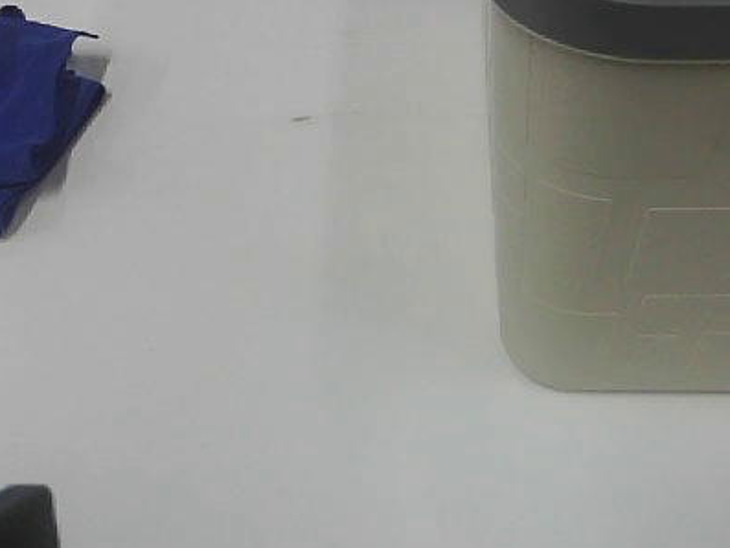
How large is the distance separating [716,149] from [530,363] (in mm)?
152

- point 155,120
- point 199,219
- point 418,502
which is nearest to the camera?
point 418,502

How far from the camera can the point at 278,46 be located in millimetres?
606

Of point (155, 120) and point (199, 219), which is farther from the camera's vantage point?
point (155, 120)

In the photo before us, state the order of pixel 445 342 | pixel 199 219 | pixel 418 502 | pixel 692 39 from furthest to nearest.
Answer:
pixel 199 219 → pixel 445 342 → pixel 418 502 → pixel 692 39

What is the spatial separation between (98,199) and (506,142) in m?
0.28

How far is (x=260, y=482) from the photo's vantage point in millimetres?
401

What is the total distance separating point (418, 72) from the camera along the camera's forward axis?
0.58 metres

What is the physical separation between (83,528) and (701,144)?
288 mm

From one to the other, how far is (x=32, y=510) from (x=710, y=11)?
0.21 m

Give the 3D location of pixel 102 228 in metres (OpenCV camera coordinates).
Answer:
(-0.142, -0.024, 0.509)

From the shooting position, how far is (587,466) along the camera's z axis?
0.40 metres

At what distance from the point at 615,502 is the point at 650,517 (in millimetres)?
15

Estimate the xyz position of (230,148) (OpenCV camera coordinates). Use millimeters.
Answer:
(-78, -74, 546)

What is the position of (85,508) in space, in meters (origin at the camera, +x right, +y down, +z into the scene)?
(-0.119, 0.101, 0.399)

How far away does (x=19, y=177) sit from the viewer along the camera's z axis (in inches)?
20.29

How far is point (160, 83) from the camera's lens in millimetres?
589

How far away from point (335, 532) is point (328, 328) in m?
0.11

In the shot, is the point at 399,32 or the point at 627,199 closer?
the point at 627,199

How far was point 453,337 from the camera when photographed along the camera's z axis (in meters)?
0.45

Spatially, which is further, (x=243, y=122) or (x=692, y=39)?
(x=243, y=122)

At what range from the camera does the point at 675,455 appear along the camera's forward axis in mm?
395

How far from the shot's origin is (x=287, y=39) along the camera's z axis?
2.007 ft
